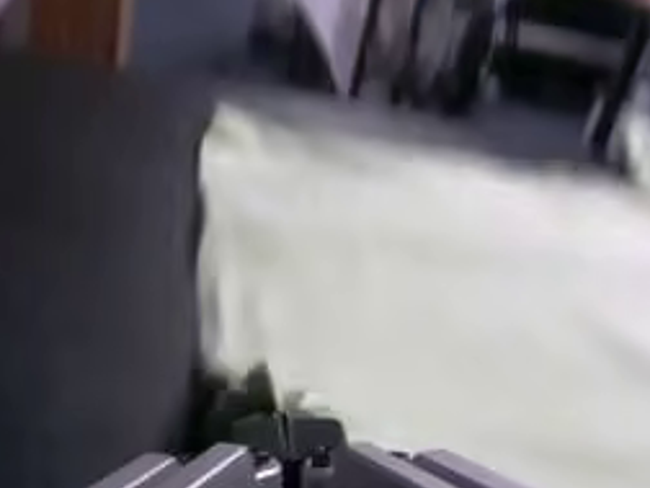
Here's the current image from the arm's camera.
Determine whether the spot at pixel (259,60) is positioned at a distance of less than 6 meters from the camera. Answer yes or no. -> Yes
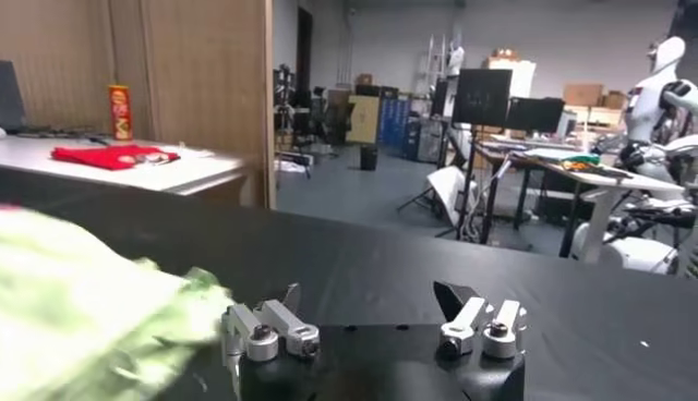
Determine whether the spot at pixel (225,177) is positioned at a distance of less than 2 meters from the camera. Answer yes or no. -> Yes
